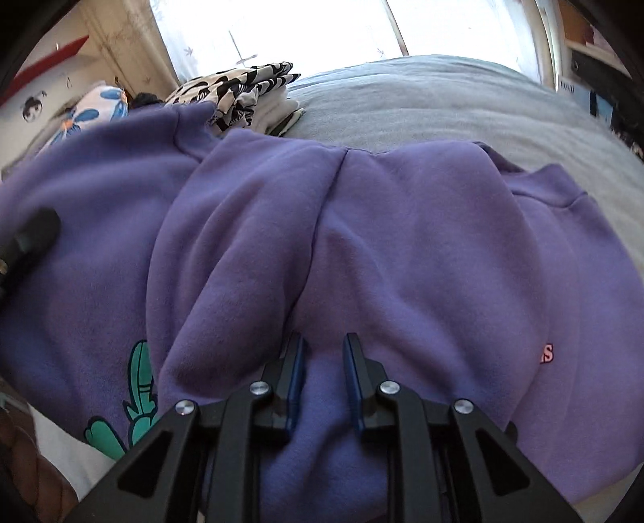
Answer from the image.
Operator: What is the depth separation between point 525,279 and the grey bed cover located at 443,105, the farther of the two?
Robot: Just about 23.1 cm.
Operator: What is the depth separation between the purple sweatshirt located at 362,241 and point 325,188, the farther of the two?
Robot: Just about 2.1 cm.
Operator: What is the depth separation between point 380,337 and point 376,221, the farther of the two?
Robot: Just about 3.3 cm.
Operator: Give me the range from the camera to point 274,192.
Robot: Depth: 12.2 cm.
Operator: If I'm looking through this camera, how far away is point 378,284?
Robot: Close to 10.8 cm.
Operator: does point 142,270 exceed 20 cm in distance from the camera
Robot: Nope.
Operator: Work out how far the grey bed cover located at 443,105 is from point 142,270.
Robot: They're about 47.3 cm apart.
